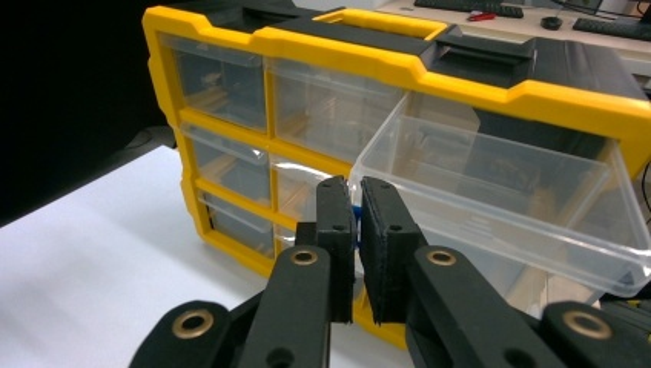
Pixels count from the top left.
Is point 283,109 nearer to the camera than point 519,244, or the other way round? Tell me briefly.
Pretty sure it's point 519,244.
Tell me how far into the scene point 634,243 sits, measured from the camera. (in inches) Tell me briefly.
5.0 inches.
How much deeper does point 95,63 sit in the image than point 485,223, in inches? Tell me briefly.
Something like 44.7 inches.
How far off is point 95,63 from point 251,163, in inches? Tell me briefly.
It comes to 50.8 inches.
